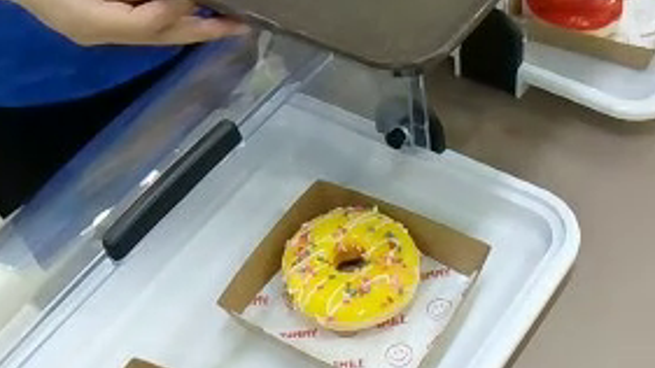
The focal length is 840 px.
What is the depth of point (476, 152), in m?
0.645
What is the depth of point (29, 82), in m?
0.734
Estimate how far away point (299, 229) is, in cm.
59.8
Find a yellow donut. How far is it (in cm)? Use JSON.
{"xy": [353, 264], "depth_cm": 57.5}
